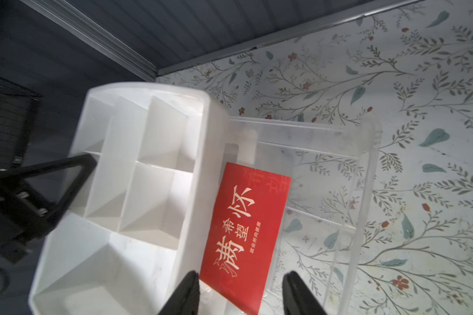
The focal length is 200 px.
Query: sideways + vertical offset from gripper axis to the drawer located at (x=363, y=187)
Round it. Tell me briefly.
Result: It's 18 cm to the right and 6 cm down.
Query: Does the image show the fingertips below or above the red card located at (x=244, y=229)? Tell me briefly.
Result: In the image, the fingertips are below the red card located at (x=244, y=229).
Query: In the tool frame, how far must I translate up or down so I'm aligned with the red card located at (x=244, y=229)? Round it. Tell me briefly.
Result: You'd move 6 cm down.
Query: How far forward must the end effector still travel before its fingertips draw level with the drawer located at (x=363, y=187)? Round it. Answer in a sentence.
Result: Depth-wise, along the approach, the drawer located at (x=363, y=187) lies in front of the fingers by 19 cm.
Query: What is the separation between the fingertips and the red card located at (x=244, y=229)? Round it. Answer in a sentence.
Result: The red card located at (x=244, y=229) is located 12 cm from the end effector's fingertips.
